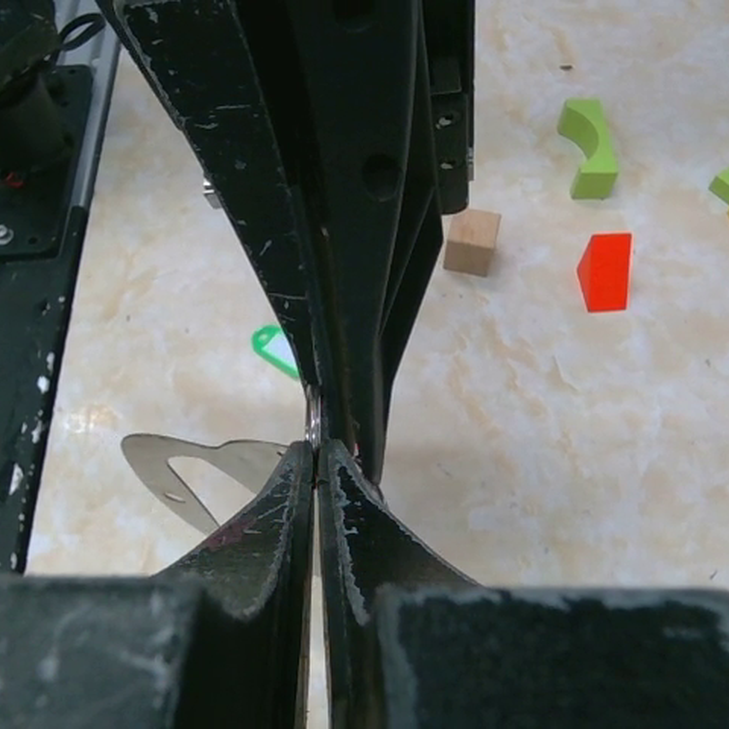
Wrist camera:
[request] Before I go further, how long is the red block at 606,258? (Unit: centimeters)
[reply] ~4.8 cm.
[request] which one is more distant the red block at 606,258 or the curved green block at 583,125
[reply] The curved green block.
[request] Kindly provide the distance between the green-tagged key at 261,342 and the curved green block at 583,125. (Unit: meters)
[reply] ~0.284 m.
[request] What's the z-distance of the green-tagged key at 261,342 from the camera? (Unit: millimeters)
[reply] ~414 mm.
